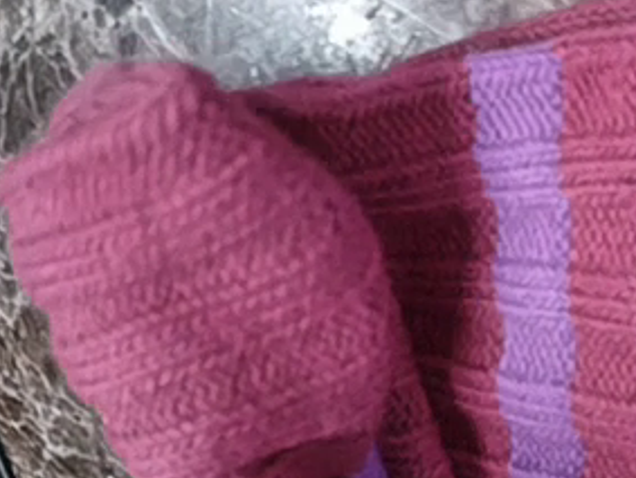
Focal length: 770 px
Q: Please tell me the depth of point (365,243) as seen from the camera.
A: 65mm
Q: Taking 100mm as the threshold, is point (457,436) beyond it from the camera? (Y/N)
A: N
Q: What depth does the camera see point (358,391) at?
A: 65mm
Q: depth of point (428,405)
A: 79mm
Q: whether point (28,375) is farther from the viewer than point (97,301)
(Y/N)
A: Y
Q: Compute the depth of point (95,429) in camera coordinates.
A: 125mm
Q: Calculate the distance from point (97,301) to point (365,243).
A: 23mm
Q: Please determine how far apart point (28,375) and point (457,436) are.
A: 84mm
